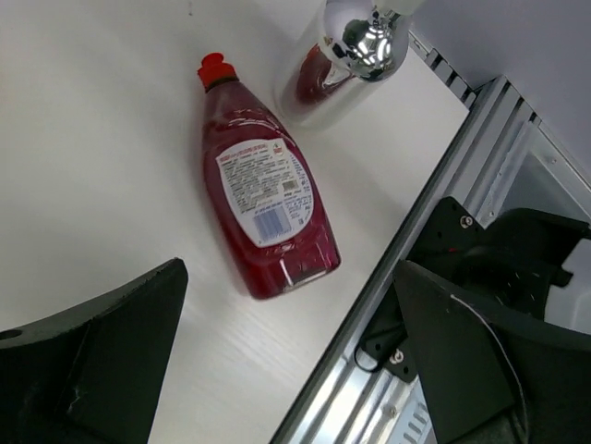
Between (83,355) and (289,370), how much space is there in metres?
0.263

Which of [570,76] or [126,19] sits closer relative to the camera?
[126,19]

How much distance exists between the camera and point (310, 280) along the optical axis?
0.943 ft

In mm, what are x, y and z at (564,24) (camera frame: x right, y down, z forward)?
(305, -228, 406)

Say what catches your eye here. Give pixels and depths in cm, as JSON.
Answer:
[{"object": "can", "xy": [346, 60], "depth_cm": 26.0}, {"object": "maroon bottle", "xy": [265, 217], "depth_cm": 28.0}]

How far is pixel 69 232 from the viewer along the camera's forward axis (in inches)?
10.64

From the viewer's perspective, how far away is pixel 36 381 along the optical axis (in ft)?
0.208

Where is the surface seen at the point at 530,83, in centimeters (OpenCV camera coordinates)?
(31.3, -18.9, 47.7)

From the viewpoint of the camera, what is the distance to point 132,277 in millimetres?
282

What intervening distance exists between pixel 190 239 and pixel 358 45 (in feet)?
0.650

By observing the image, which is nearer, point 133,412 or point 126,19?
point 133,412

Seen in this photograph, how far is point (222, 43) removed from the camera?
0.342 metres

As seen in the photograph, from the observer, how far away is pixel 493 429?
0.080 meters

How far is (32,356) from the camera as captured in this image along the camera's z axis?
0.204 ft

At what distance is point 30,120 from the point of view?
0.272 m

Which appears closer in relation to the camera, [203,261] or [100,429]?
[100,429]

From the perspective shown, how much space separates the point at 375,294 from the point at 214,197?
0.186 meters

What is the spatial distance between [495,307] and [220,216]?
8.78 inches
